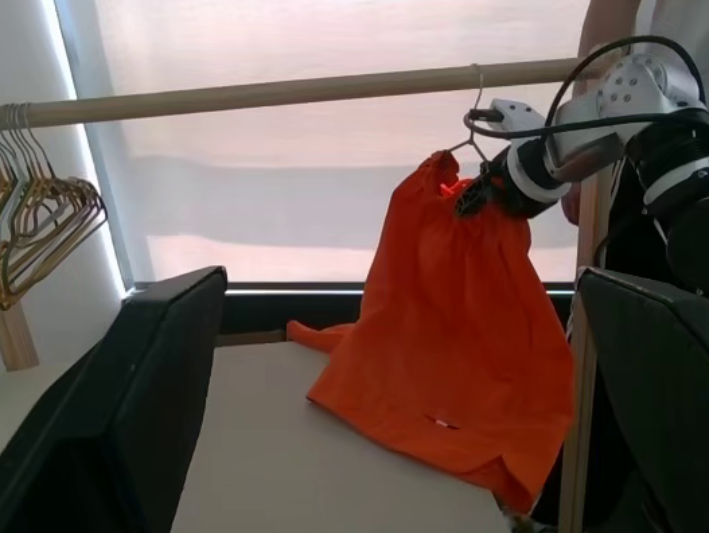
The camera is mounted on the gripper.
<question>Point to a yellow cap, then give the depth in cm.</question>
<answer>yellow cap not found</answer>
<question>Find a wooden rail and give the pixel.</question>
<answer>x=256, y=93</answer>
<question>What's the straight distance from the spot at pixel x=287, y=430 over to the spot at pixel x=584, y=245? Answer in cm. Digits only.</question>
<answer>33.1</answer>
